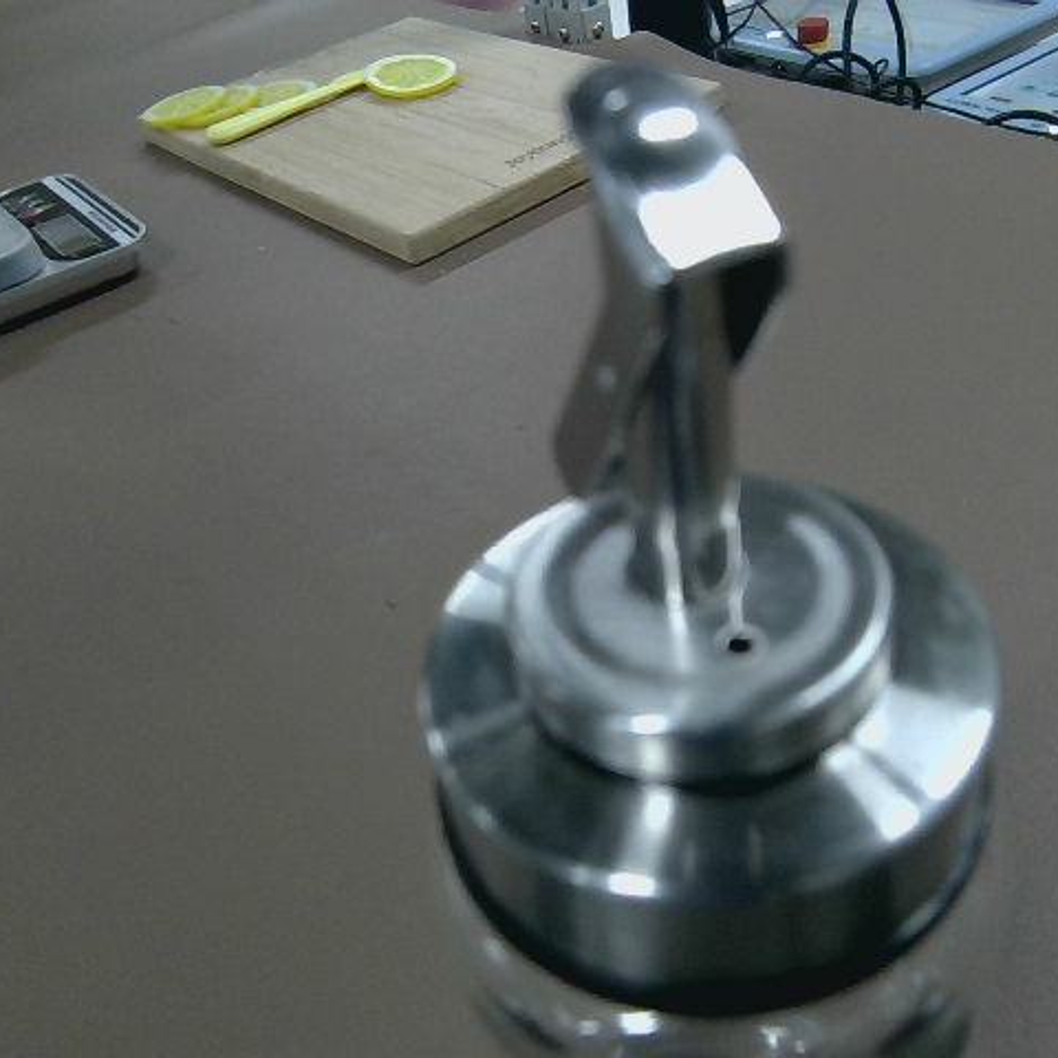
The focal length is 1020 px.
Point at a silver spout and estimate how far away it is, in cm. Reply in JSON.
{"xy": [691, 230], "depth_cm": 14.8}
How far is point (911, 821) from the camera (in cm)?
16.3
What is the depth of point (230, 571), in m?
0.358
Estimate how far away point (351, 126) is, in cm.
63.3
